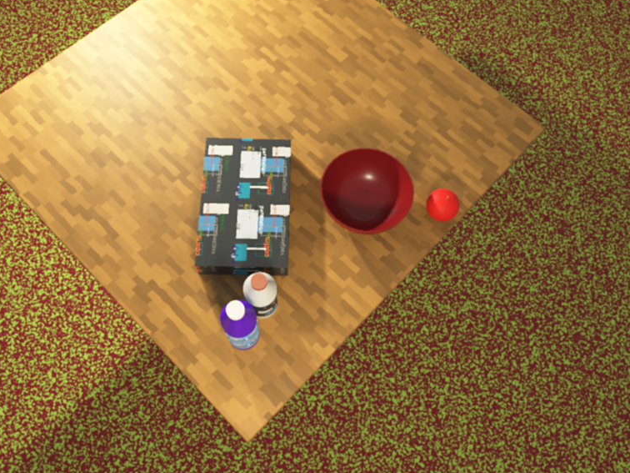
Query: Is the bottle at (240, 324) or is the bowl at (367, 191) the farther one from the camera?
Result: the bowl
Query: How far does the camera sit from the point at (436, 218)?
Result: 47.6 in
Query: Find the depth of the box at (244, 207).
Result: 46.0 in
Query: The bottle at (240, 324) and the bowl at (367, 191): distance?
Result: 17.9 in
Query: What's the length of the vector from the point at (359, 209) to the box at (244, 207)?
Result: 10.0 in
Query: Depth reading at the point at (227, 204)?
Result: 46.0 in
